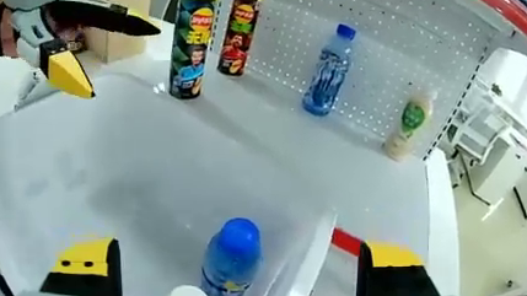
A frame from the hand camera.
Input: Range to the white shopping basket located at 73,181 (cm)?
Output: 39.2 cm
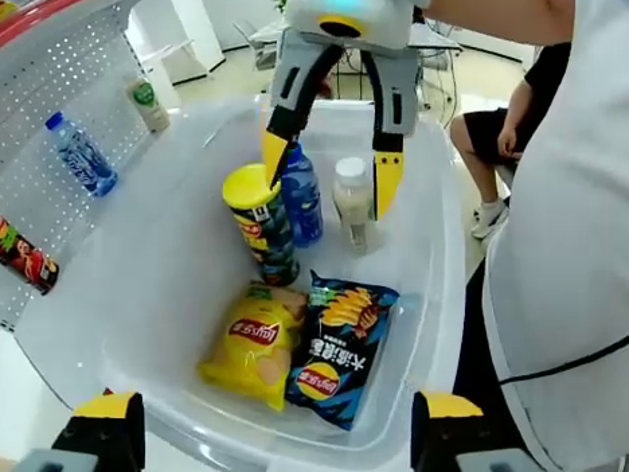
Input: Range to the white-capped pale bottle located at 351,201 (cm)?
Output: 36.4 cm
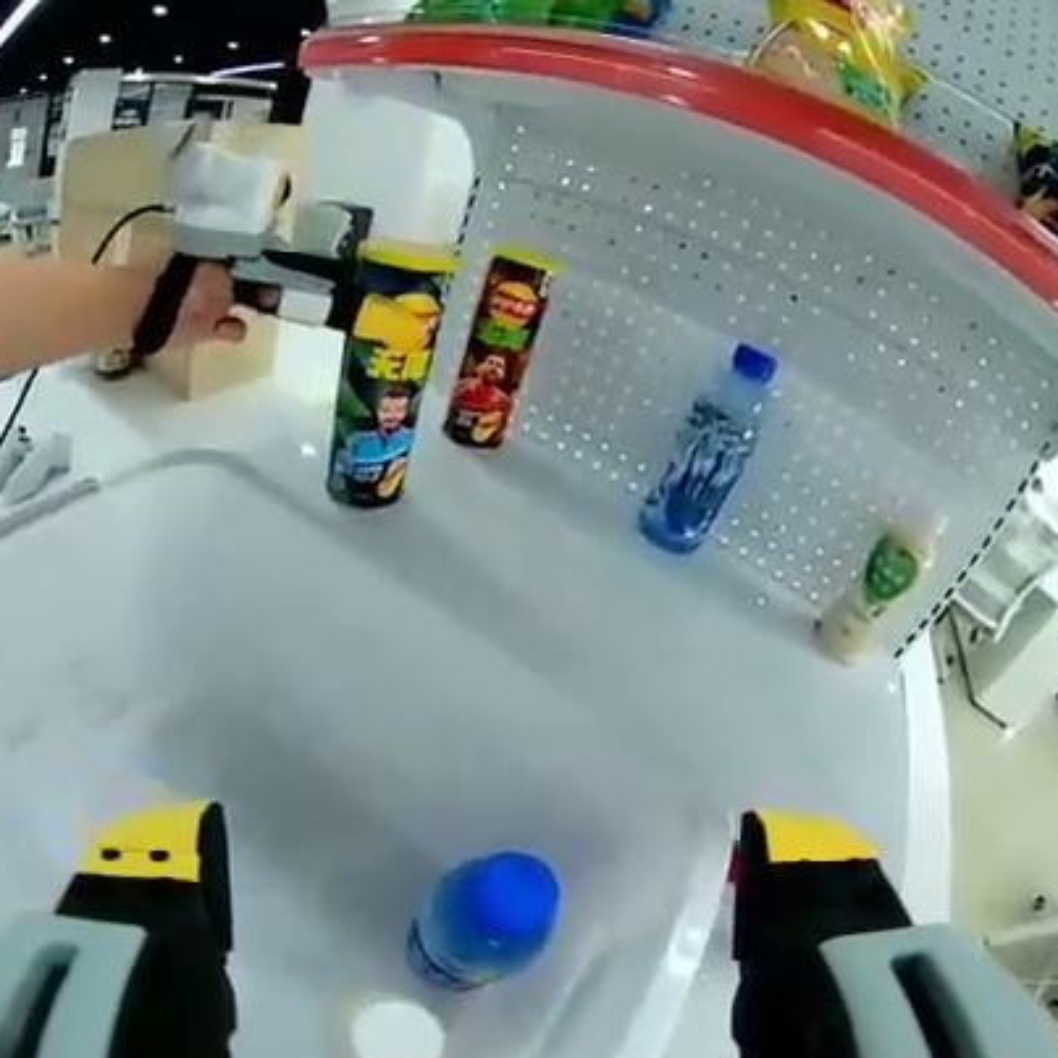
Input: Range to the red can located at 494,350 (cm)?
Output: 50.9 cm
